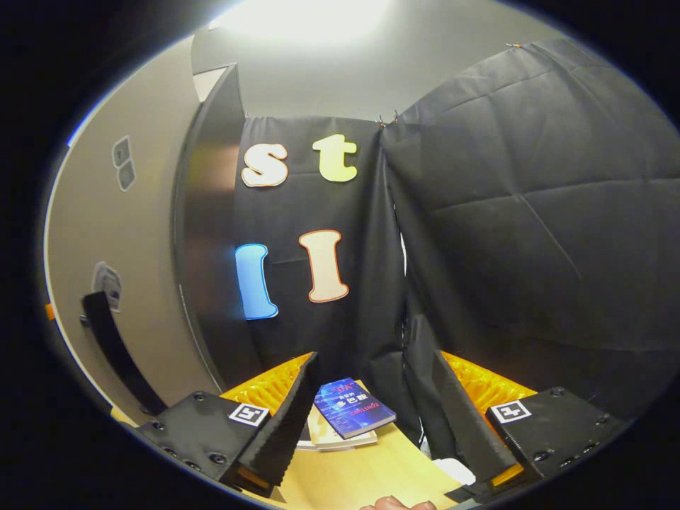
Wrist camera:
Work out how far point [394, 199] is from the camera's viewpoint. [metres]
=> 0.910 m
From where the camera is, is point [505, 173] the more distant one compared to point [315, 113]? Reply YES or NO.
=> NO
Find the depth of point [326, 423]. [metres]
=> 0.469 m
